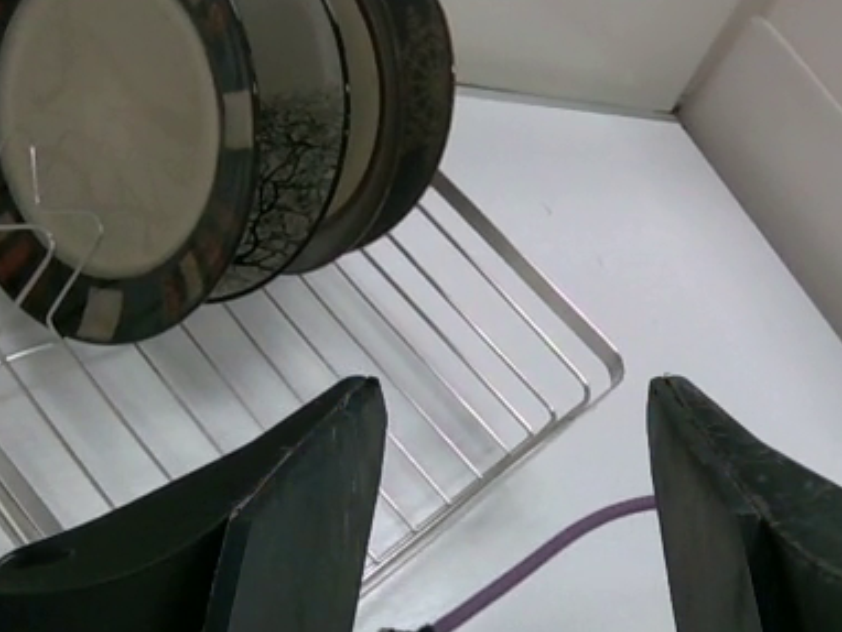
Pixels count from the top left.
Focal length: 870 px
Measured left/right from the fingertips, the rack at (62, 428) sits 9.4 inches to the left.
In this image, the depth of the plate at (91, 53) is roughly 16.2 inches.
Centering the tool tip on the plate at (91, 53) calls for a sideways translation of 8.4 inches to the left.
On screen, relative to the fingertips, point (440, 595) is lower.
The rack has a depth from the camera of 17.0 inches.
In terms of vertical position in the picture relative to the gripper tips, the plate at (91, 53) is further up.
